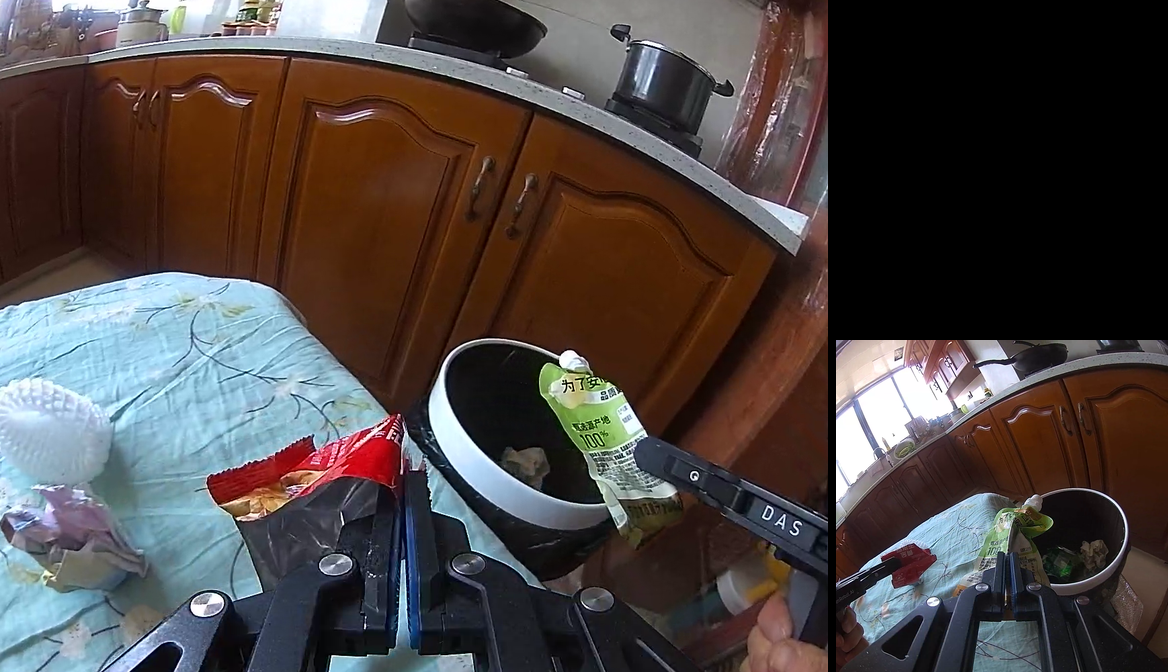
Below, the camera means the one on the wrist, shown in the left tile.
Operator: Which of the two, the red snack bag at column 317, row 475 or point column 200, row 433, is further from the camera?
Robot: point column 200, row 433
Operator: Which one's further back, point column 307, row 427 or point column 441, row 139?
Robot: point column 441, row 139
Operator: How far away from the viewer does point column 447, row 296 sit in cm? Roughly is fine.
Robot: 73 cm
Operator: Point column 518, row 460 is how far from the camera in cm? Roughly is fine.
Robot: 42 cm
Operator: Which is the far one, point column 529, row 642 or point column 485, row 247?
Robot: point column 485, row 247
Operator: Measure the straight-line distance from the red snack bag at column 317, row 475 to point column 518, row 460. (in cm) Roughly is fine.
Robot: 34 cm
